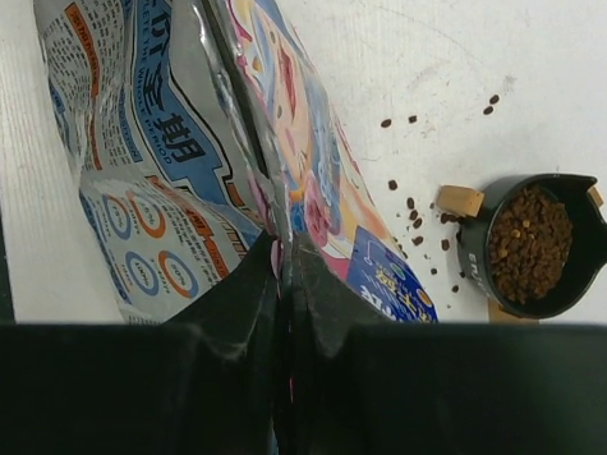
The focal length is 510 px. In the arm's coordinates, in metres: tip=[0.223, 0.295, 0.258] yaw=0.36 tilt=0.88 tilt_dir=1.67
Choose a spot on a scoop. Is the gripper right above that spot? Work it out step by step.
Scoop: at (598, 244)
Going straight down, the gripper lands at: (193, 193)
Error right in the picture ~ 0.349 m
Error up in the picture ~ -0.047 m
Picture right, in the arm's axes = (cos(yaw), sin(yaw)) = (cos(0.36), sin(0.36)) = (0.936, 0.352)
Picture up, in the arm's axes = (-sin(yaw), cos(yaw)) = (-0.352, 0.936)
Move = error right * picture right + error up * picture up = 0.349 * (0.936, 0.352) + (-0.047) * (-0.352, 0.936) = (0.343, 0.079) m
Goal = tip + move = (0.223, 0.295) + (0.343, 0.079) = (0.566, 0.374) m
Distance to move = sqrt(0.343**2 + 0.079**2) = 0.352 m
Lined up (within 0.02 m)? 0.352 >= 0.02, so no
